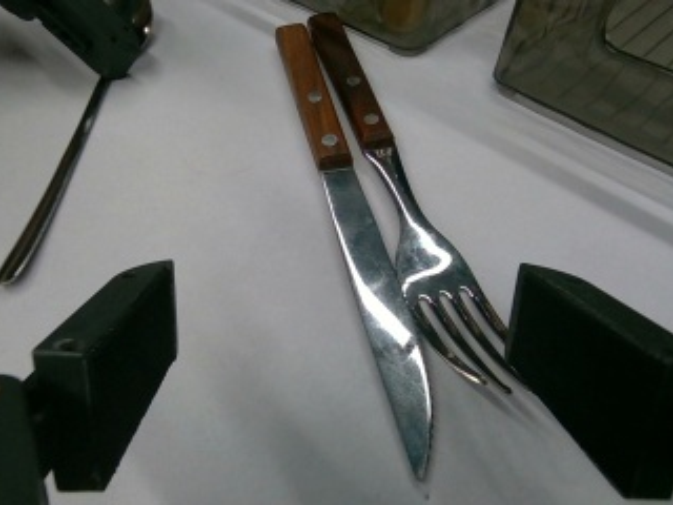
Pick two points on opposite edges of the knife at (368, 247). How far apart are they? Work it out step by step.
Actual size ≈ 1.3 cm
Edge pixels: (344, 255), (382, 243)
Size in pixels = √((382 − 344)² + (255 − 243)²) = 40 px
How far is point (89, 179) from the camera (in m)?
0.184
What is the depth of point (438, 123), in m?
0.186
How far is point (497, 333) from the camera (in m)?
0.129
